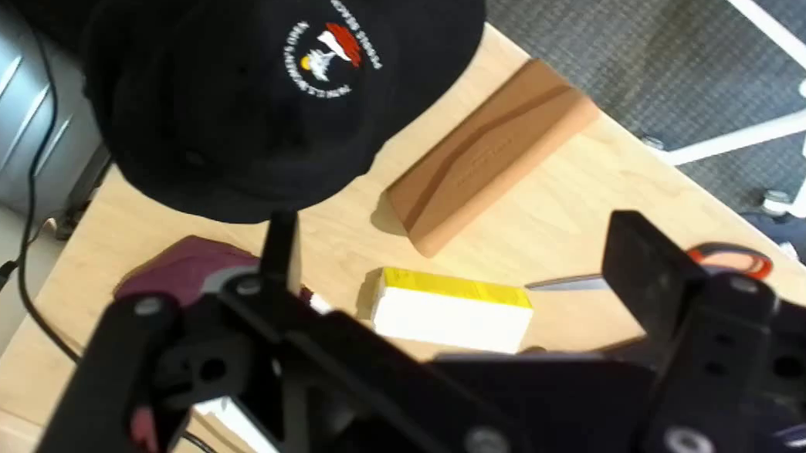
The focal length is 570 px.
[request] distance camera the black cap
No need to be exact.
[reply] approximately 34 cm
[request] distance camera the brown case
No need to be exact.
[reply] approximately 40 cm
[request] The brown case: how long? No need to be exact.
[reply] approximately 16 cm
